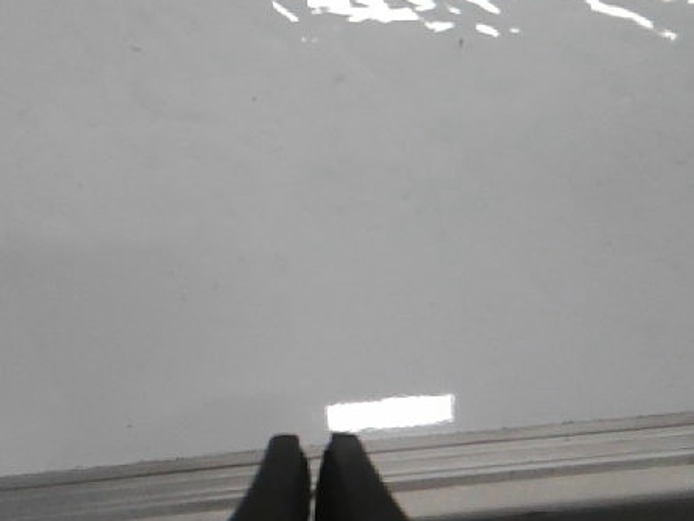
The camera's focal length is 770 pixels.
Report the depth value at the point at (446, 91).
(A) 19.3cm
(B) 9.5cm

A

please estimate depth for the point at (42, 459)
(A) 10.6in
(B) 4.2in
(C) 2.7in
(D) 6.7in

D

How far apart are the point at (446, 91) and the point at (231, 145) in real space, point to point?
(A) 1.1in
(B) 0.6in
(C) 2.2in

C

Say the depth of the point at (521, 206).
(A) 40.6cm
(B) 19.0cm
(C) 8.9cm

B

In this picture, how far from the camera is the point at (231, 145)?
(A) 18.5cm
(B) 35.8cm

A

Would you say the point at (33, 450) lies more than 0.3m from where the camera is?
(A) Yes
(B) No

B

